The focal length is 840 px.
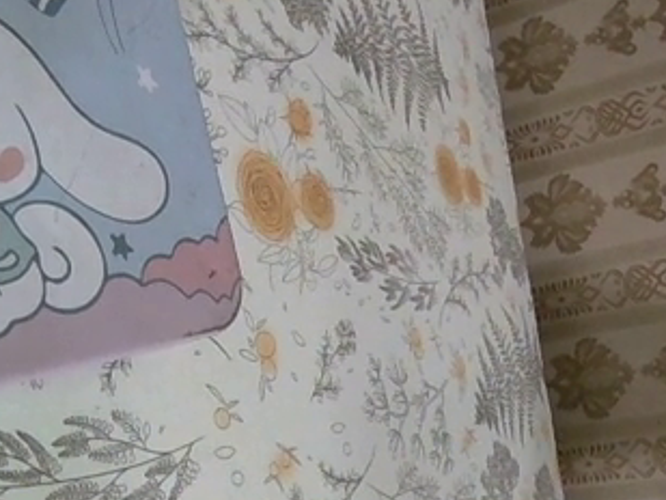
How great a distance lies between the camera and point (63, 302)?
0.163 m

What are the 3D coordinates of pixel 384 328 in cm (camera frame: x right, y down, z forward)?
(2.7, 4.1, 43.0)

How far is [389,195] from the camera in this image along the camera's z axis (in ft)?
1.542

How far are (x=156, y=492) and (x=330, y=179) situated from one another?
19.3 cm

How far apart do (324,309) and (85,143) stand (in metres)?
0.217

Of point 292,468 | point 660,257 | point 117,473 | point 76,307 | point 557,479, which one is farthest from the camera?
point 660,257

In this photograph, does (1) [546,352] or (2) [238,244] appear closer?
(2) [238,244]

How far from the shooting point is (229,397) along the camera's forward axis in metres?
0.312

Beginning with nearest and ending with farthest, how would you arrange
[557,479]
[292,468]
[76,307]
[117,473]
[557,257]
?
[76,307], [117,473], [292,468], [557,479], [557,257]

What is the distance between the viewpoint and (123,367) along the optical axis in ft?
0.894

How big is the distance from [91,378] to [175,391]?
0.120 ft

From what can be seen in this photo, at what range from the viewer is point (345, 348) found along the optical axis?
1.289 feet

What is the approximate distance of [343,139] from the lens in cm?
43.9

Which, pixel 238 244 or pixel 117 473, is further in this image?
pixel 238 244

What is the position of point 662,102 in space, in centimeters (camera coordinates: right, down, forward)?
(26.7, -11.9, 67.3)

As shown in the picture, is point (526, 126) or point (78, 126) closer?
point (78, 126)

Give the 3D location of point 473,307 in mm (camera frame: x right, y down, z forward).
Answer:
(91, 37, 539)

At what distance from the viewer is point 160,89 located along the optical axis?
201mm

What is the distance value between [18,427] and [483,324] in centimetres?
36.4

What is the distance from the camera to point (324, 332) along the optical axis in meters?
0.379

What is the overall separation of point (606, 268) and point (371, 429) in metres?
0.360

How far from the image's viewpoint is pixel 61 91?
0.576 ft
